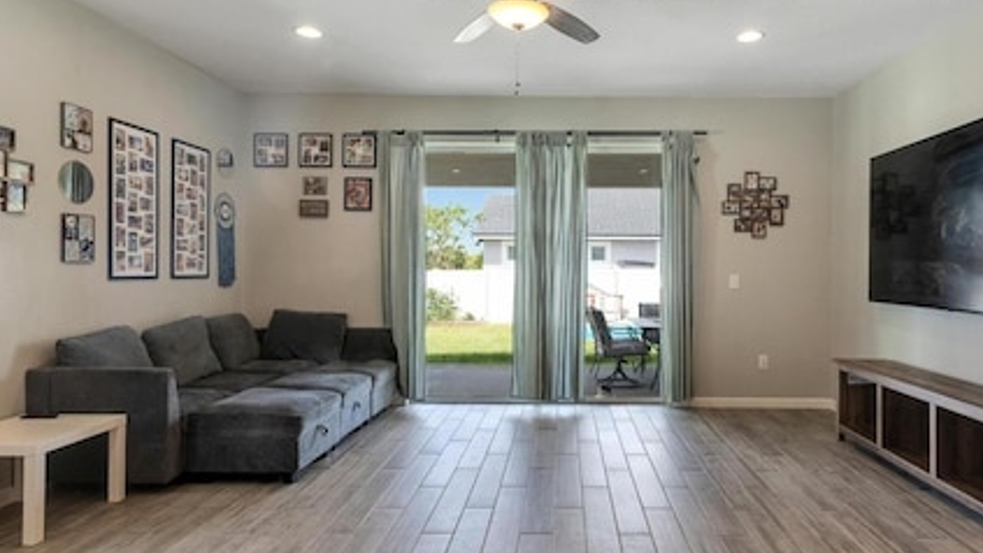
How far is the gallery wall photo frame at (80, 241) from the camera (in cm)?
380.7
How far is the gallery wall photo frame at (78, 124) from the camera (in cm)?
379.5
